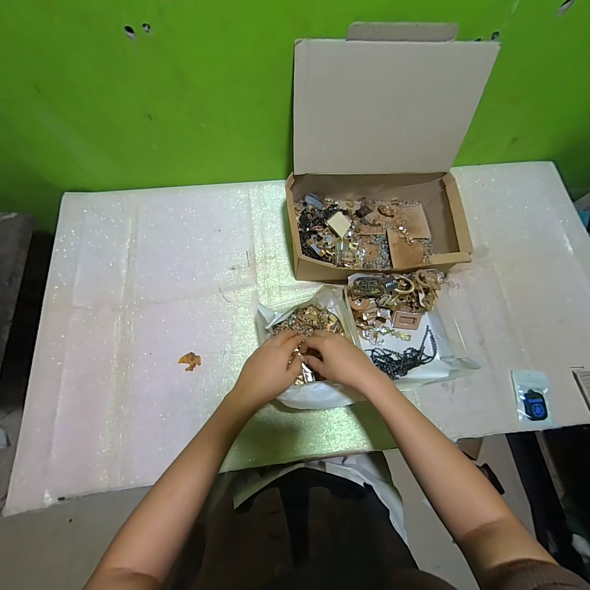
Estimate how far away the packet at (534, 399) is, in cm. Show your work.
Edge pixels: (527, 370), (538, 428)
Actual size ≈ 11.4 cm
Size in the image = sqrt((538 - 527)^2 + (428 - 370)^2) = 59 px
Focal length ≈ 260 px
Distance = focal length * actual size / size in the image = 260 * 11.4 / 59 = 50.2 cm
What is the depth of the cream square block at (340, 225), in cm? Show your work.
Edge pixels: (330, 217), (347, 233)
Actual size ≈ 4.9 cm
Size in the image = sqrt((347 - 330)^2 + (233 - 217)^2) = 23 px
Distance = focal length * actual size / size in the image = 260 * 4.9 / 23 = 55.4 cm
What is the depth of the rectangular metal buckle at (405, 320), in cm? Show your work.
Edge pixels: (392, 319), (420, 322)
Actual size ≈ 5.7 cm
Size in the image = sqrt((420 - 392)^2 + (322 - 319)^2) = 28 px
Distance = focal length * actual size / size in the image = 260 * 5.7 / 28 = 52.9 cm
